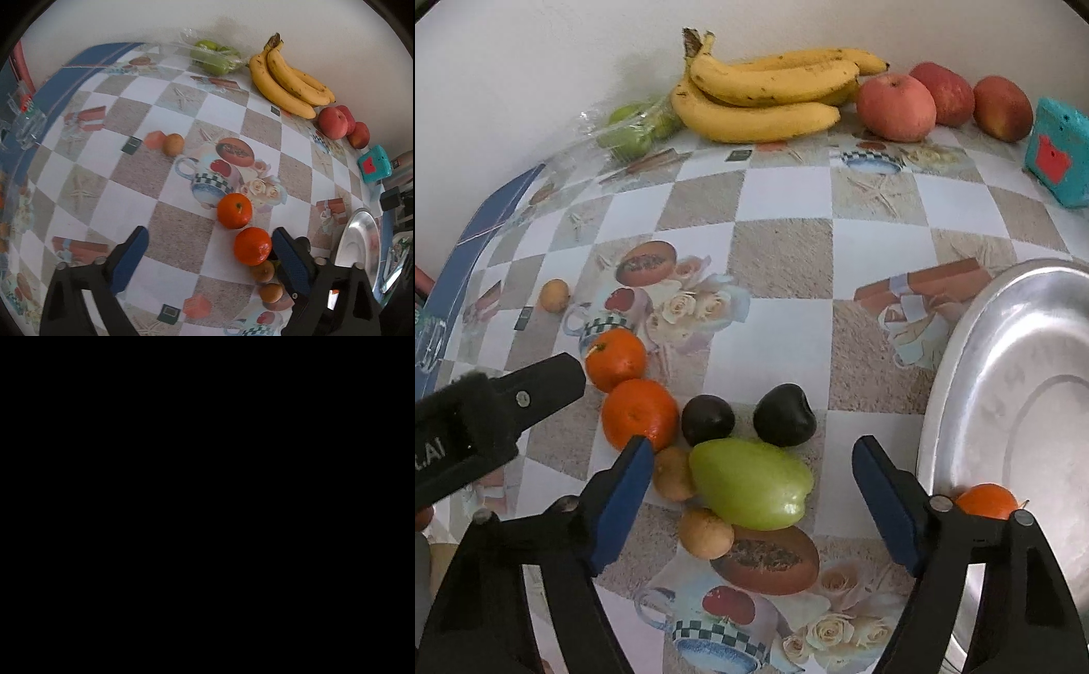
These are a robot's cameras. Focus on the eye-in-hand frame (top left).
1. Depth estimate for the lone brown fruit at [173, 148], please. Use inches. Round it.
7
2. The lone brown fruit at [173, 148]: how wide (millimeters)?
24
